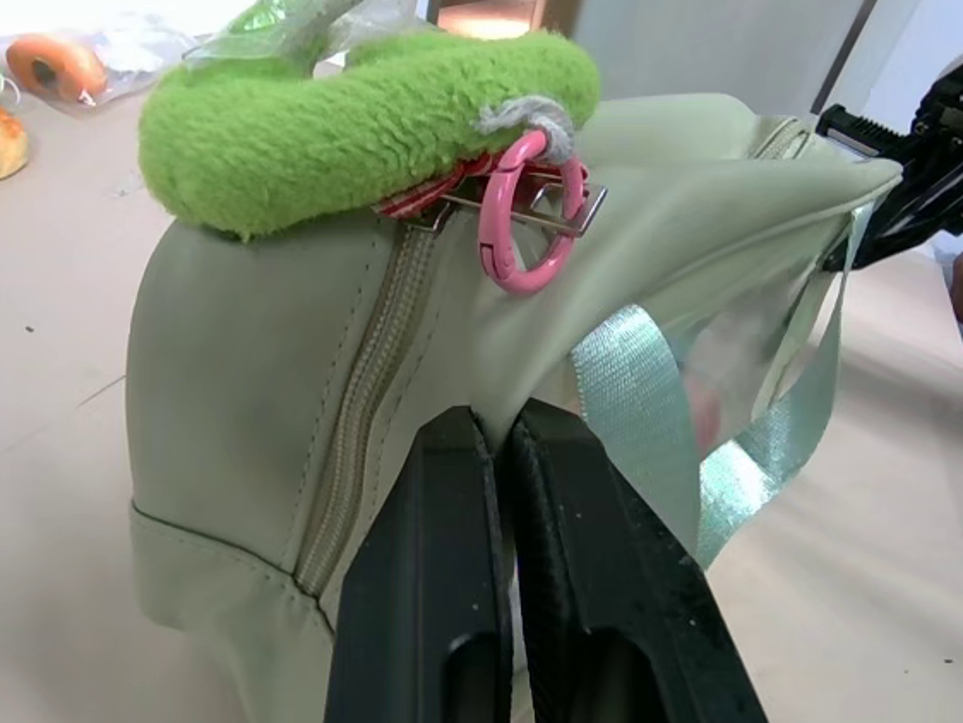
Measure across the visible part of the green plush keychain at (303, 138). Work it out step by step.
Real size ≈ 7.6 cm
Edges: (139, 164), (598, 92)
Apparent size = √((598 − 139)² + (164 − 92)²) = 465 px
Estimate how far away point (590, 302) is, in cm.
10.2
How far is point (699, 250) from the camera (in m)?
0.121
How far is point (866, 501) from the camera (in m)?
0.322
